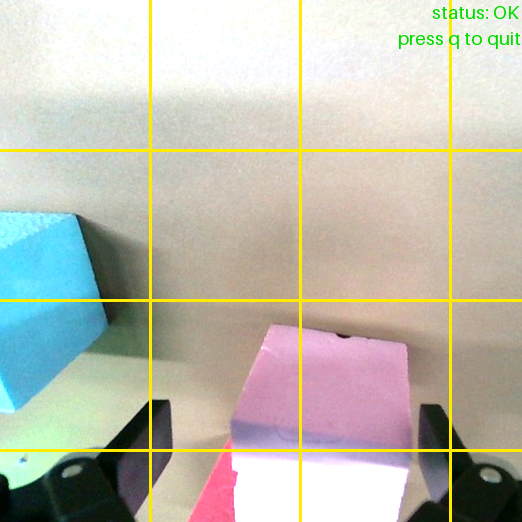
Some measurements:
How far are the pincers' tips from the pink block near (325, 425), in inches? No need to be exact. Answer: Approx. 1 inch.
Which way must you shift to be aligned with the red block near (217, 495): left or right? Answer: Left.
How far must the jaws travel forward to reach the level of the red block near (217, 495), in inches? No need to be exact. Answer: Approx. 1 inch.
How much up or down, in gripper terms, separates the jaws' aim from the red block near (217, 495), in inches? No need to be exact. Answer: 2 inches down.
